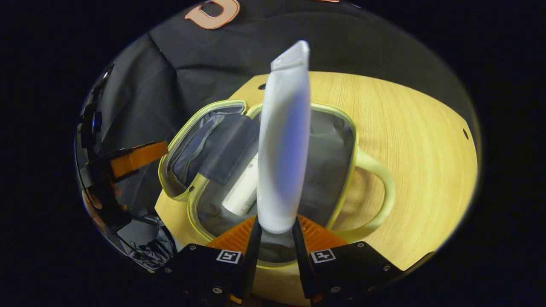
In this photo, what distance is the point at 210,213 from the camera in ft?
0.701

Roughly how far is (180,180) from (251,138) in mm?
231

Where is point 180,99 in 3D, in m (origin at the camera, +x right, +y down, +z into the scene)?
(-0.551, -0.387, 0.583)

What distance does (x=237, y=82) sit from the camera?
0.546 meters

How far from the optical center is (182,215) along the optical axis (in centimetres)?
26.7

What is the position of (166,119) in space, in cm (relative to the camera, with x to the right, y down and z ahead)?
(-60.3, -24.2, 54.9)

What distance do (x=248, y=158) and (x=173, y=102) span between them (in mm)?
686

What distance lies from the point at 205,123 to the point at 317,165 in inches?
14.34

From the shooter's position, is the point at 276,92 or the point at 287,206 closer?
the point at 276,92

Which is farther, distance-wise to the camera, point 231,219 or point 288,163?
point 231,219

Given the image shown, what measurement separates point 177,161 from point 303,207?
14.32 inches

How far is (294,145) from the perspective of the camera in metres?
0.083

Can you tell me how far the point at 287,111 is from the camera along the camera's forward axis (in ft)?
0.255

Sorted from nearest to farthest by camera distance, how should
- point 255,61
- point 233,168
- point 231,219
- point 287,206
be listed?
point 287,206 < point 231,219 < point 233,168 < point 255,61

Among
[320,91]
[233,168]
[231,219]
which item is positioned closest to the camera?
[231,219]

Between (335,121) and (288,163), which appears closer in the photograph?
(288,163)

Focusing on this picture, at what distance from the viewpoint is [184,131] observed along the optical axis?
35.0 cm

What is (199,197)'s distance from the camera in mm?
201

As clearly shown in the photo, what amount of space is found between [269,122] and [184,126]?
398mm

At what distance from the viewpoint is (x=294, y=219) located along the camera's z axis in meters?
0.118

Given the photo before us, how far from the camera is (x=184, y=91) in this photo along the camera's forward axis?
555 mm

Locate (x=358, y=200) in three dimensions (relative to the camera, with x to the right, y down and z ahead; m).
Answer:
(0.137, 0.079, 0.182)

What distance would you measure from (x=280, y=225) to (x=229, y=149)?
18.8 centimetres
